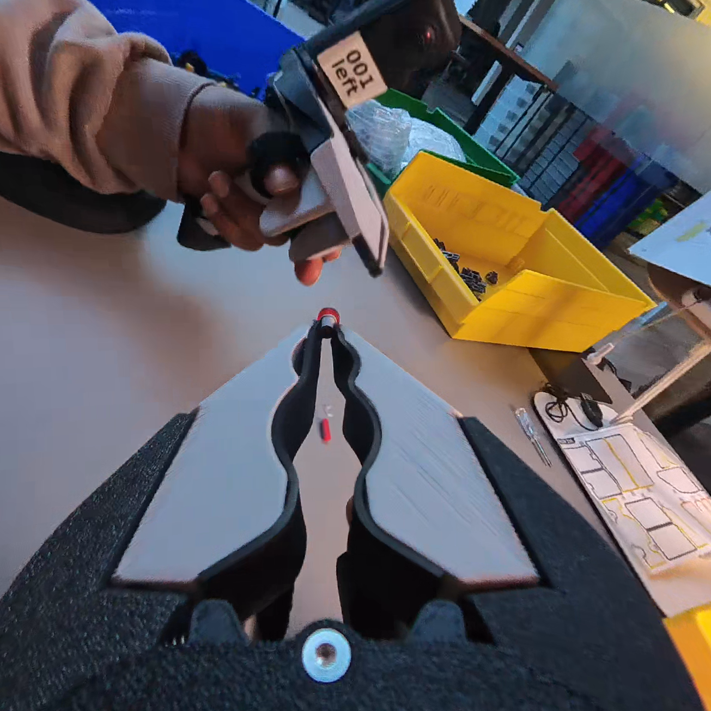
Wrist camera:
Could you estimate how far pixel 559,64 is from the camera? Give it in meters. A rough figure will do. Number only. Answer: 5.19
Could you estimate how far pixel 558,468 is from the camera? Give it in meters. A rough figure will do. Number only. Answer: 0.40
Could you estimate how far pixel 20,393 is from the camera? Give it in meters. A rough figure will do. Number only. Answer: 0.21
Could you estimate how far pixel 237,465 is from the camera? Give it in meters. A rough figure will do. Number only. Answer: 0.08
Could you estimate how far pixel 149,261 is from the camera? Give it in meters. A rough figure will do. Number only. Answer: 0.32
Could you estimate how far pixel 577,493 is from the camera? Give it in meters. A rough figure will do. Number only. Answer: 0.39
